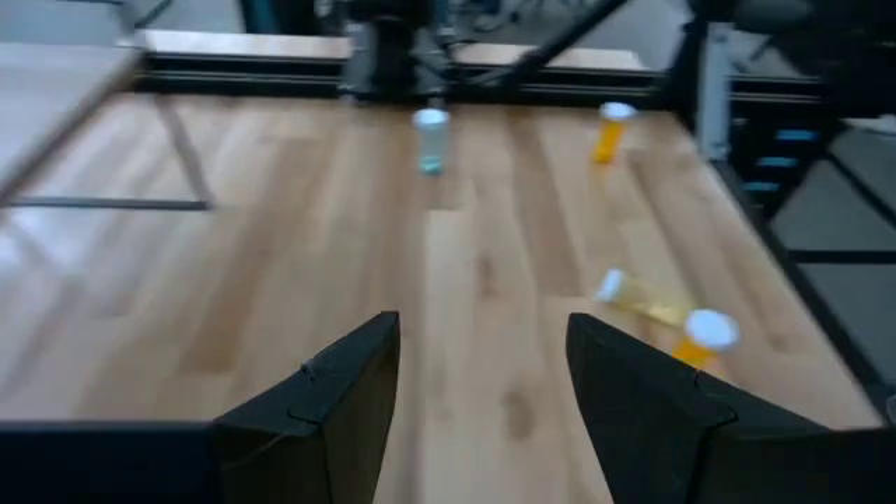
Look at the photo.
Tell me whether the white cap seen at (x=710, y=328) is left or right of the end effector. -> Right
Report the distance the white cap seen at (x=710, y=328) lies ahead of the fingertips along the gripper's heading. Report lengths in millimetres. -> Approximately 153 millimeters
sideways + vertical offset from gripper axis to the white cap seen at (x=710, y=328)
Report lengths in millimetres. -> Right 151 millimeters, down 83 millimeters
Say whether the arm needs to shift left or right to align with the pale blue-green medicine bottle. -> Left
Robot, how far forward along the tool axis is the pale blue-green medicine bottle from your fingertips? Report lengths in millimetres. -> Approximately 357 millimeters
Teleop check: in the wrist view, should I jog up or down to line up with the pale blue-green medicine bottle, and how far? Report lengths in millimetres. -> Up 31 millimeters
